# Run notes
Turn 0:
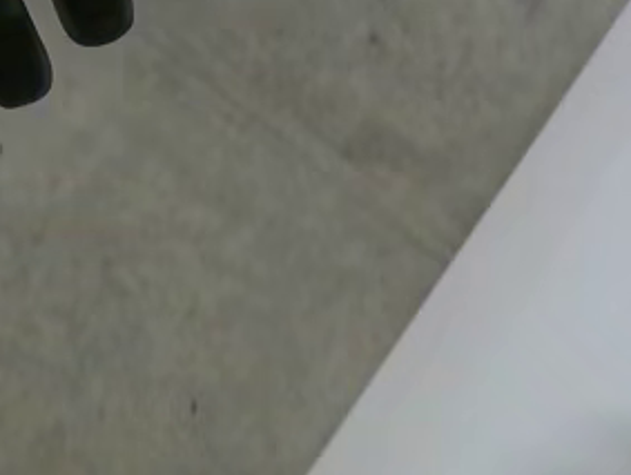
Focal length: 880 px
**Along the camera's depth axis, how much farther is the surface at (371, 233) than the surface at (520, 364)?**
about 0.235 metres

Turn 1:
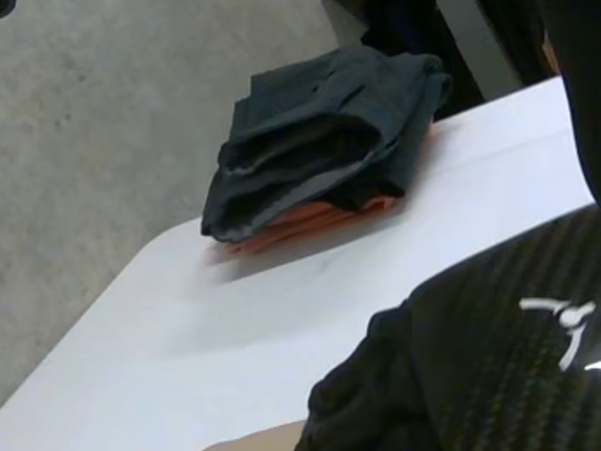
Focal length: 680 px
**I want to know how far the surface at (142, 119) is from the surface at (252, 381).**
about 0.631 metres

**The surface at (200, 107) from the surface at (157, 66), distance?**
about 0.110 metres

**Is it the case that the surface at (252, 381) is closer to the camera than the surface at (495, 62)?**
yes

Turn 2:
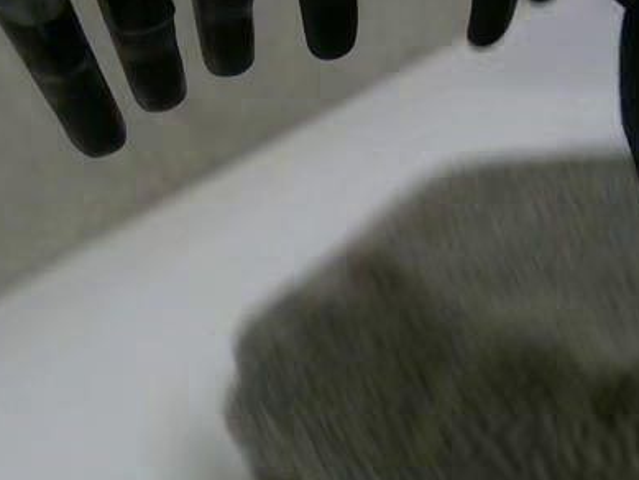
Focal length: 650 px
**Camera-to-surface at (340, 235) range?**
about 0.409 metres

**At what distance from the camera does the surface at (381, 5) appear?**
about 0.760 metres

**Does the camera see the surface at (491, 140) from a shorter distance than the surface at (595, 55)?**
yes

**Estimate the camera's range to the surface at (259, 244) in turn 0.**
about 0.662 metres

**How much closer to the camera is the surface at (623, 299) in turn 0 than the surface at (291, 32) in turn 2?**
0.324 metres

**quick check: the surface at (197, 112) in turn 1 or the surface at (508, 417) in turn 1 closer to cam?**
the surface at (508, 417) in turn 1

